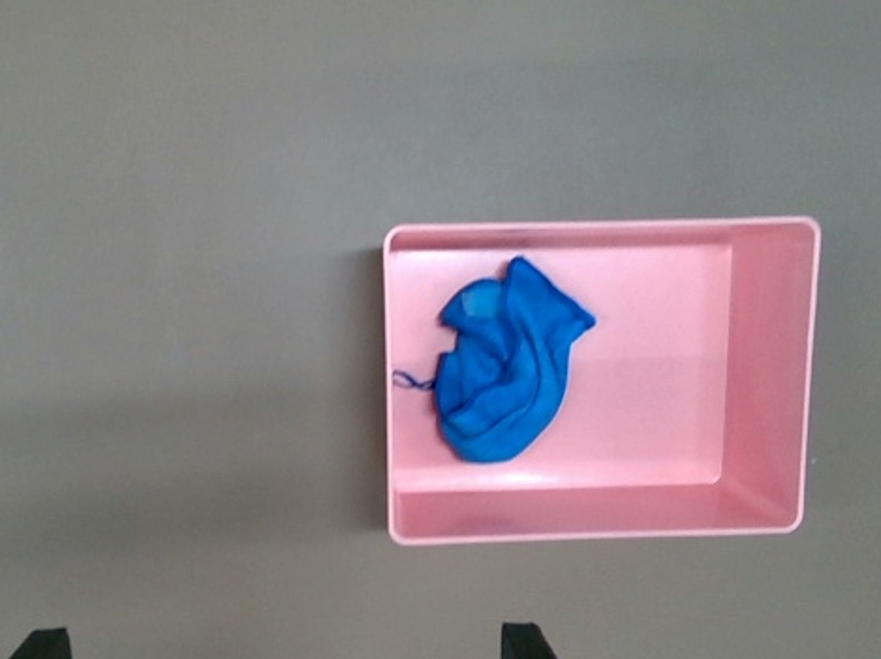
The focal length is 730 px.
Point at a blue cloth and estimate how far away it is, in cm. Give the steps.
Location: (500, 385)
Edges: (441, 430), (559, 291)
Size in the image = √((559 - 441)² + (430 - 291)²) = 182 px
Real size ≈ 15.5 cm
Distance from the camera = focal length × real size / size in the image = 730 × 15.5 / 182 = 62.2 cm
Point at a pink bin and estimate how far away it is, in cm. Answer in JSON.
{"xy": [675, 436], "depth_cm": 65.0}
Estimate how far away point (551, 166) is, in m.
0.62
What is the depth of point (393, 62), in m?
0.61
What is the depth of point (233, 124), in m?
0.61
